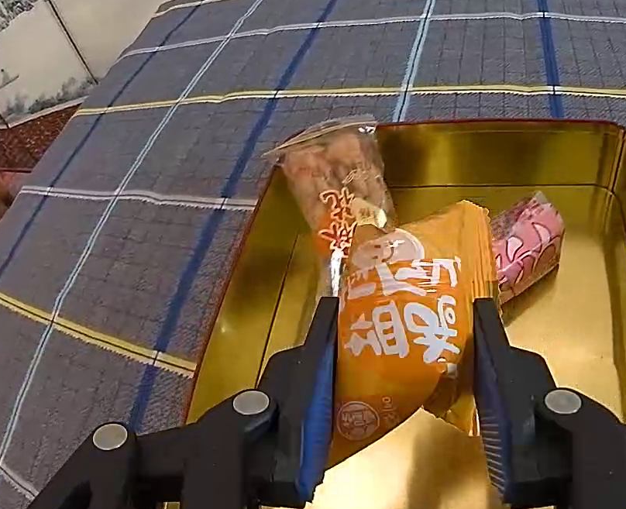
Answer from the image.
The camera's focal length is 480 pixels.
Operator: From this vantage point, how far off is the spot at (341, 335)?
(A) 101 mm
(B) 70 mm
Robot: (A) 101 mm
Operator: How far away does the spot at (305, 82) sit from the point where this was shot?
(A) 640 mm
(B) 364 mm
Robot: (B) 364 mm
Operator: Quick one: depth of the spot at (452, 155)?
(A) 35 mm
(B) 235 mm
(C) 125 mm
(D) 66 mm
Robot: (B) 235 mm
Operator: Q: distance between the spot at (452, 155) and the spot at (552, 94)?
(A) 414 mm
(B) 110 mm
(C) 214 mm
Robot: (B) 110 mm
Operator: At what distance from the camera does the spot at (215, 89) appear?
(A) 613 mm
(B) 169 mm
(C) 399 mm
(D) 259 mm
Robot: (C) 399 mm
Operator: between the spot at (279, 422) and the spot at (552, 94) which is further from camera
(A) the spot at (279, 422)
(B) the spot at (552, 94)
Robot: (B) the spot at (552, 94)
